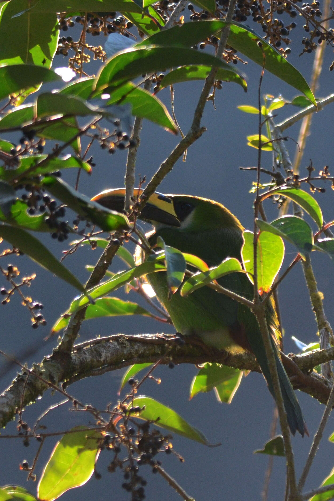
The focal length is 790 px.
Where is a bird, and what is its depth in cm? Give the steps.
Position in the image: (206, 302)
Edges: (154, 192), (306, 433)
Size in pixels = √((306 − 154)² + (433 − 192)²) = 285 px
Actual size ≈ 23.5 cm
Depth = focal length × actual size ÷ size in pixels = 790 × 23.5 ÷ 285 = 65.1 cm
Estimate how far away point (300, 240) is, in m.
0.406
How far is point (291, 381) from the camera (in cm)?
56.3
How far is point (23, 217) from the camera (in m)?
0.374
